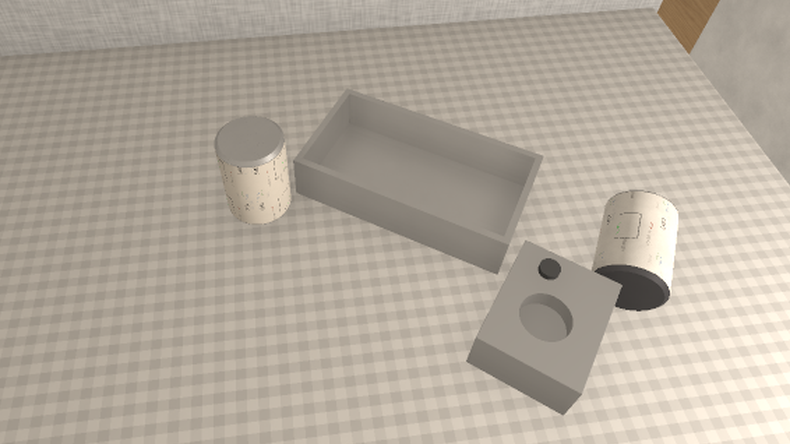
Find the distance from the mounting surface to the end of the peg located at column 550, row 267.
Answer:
0.3 in
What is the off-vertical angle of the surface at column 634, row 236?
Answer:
71 degrees
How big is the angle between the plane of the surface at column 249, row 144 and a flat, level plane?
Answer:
0 degrees
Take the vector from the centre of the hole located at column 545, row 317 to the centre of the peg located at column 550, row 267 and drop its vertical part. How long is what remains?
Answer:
2.0 in
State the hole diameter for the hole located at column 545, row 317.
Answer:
2.0 in
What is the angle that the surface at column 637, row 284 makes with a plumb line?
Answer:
0 degrees
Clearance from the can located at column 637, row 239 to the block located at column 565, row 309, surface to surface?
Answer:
0.2 in
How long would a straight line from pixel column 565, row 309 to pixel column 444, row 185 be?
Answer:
8.4 in
